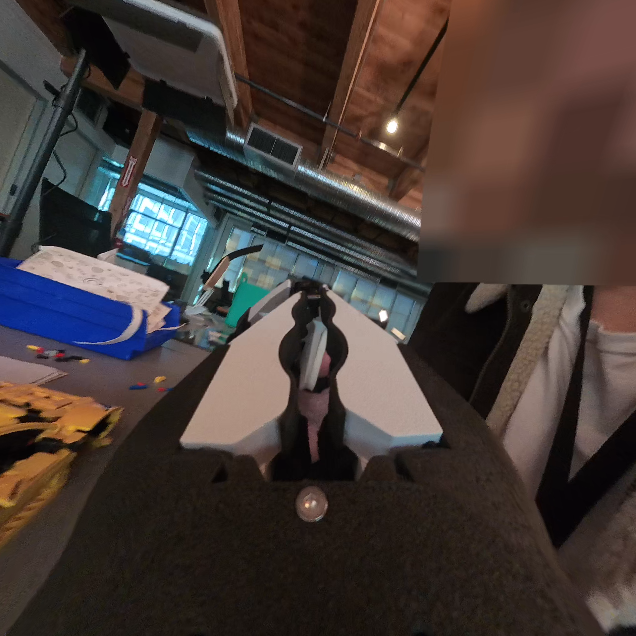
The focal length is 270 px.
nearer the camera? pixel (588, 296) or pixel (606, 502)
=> Pixel (606, 502)
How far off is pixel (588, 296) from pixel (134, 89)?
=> 215.3 inches
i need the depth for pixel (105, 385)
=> 15.0 inches
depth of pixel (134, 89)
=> 146.3 inches
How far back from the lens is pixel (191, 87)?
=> 27.7 inches
